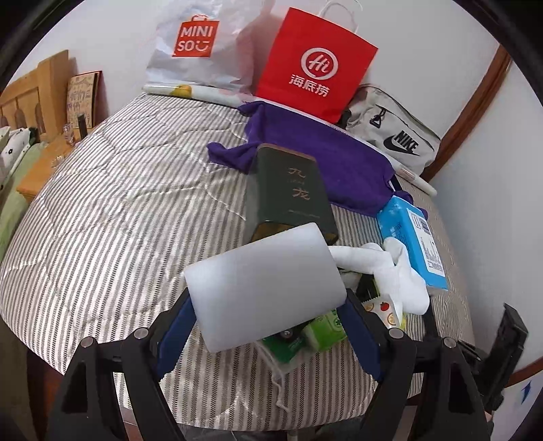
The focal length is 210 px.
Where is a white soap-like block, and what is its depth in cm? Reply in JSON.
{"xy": [253, 291], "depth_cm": 9.8}
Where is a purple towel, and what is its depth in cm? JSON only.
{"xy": [357, 175], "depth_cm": 38.8}
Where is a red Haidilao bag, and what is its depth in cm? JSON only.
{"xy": [317, 64], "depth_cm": 34.8}
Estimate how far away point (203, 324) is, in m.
0.093
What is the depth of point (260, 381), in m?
0.150
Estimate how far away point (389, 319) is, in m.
0.164
